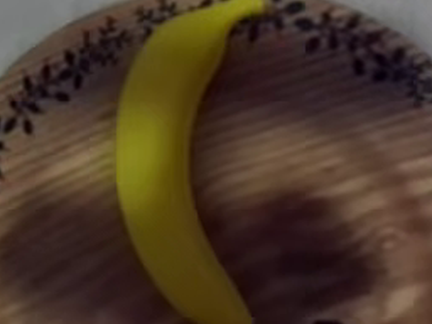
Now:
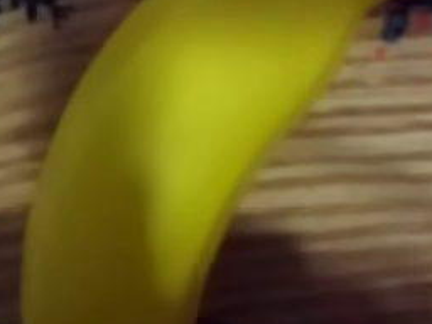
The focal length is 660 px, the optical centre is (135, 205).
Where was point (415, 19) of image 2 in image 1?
[262, 29]
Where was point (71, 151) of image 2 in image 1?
[123, 99]
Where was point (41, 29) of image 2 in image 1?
[108, 69]
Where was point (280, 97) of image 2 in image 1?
[195, 64]
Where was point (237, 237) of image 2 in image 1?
[208, 142]
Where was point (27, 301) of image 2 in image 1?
[114, 164]
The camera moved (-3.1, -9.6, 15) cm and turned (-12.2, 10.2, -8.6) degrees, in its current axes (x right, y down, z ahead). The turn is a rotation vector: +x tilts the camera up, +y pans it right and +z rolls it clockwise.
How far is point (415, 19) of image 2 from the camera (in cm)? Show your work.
Same point in image 1: (262, 29)
Lens distortion: too large to triangulate
Depth ≈ 11.6 cm
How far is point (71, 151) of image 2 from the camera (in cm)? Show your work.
Same point in image 1: (123, 99)
Lens distortion: small
With the camera's turn undone = (123, 99) rotated by (12.2, -10.2, 8.6) degrees = (28, -66)
Shift in y = -66 − 151 = -217 px
Pixels from centre = -66 − 205 = -271 px
Depth = (focal length × move down − pixels from centre × move ahead) ÷ shift = (660 × (-9.6) − (-271) × 15) ÷ (-217) = (-6336 − (-4065)) ÷ (-217) = -2271 ÷ (-217) = 10.5 cm
